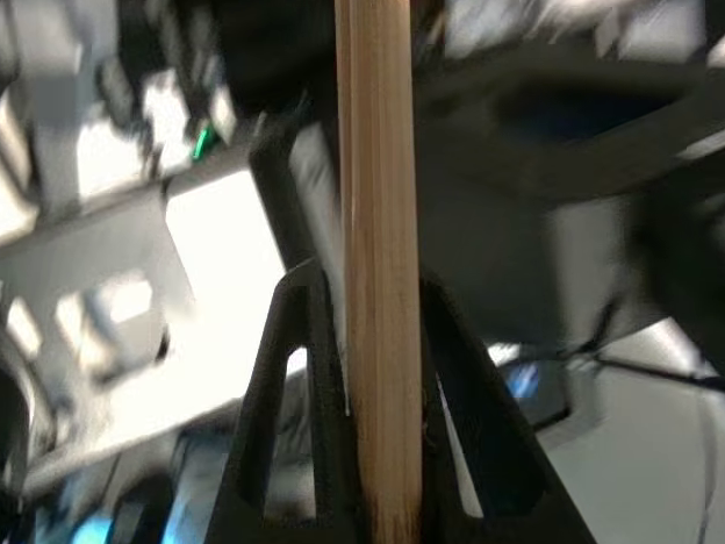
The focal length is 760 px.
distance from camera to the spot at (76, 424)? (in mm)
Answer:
442 mm.
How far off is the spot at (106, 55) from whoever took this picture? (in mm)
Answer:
633 mm.
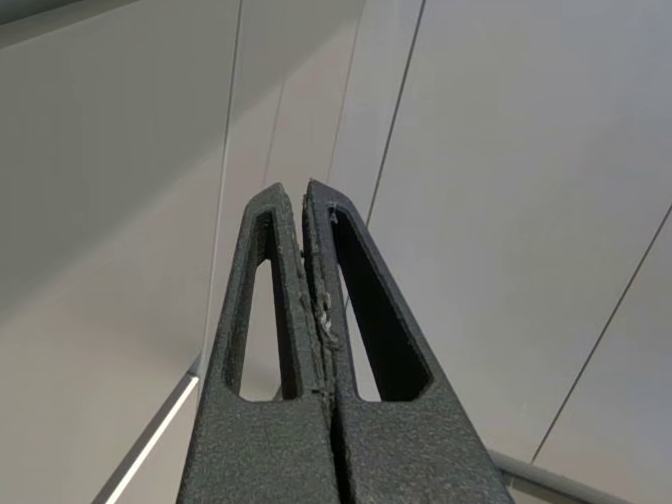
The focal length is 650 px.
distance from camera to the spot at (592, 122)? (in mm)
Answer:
744 mm.
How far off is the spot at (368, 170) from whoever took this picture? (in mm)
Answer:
840 mm.
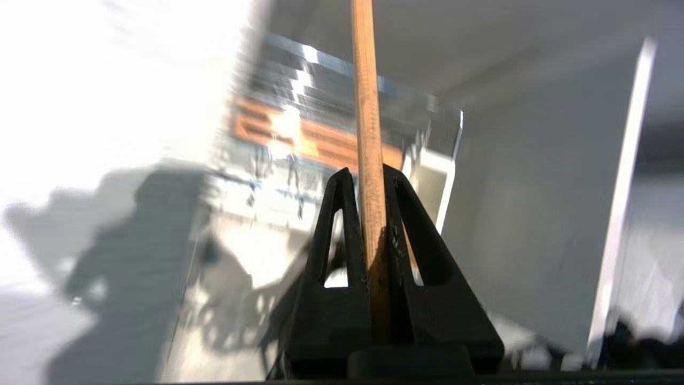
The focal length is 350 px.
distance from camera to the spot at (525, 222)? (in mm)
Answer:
388 mm.
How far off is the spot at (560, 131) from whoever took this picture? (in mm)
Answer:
363 mm.
